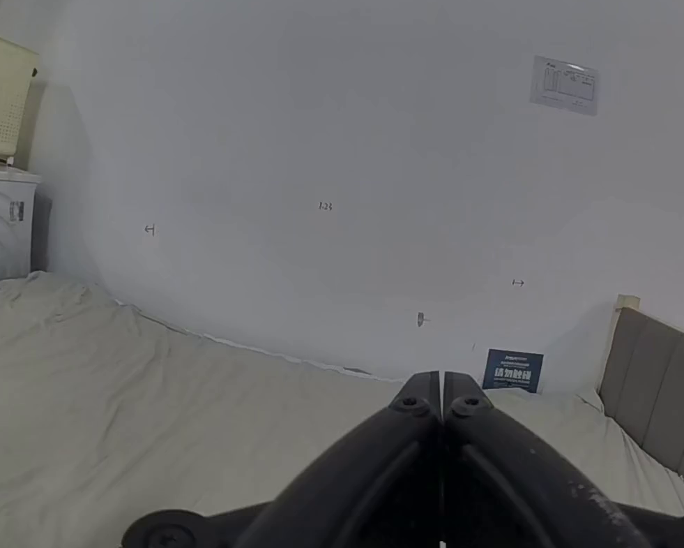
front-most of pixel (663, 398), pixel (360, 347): Pixel (663, 398).
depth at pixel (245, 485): 60.3 cm.
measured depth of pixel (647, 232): 97.7 cm.
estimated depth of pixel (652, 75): 88.9 cm.
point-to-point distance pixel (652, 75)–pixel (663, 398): 103.4 cm.
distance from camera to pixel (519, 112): 102.2 cm.
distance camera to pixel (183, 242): 131.5 cm.
